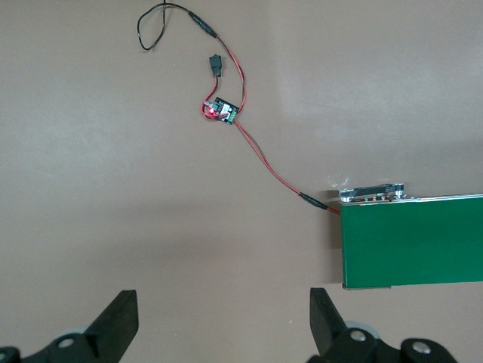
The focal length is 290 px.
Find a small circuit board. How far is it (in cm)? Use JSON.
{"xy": [225, 110], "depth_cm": 55.5}
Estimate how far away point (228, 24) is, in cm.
54.6
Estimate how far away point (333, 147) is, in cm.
56.1
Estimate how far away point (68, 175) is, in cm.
60.1
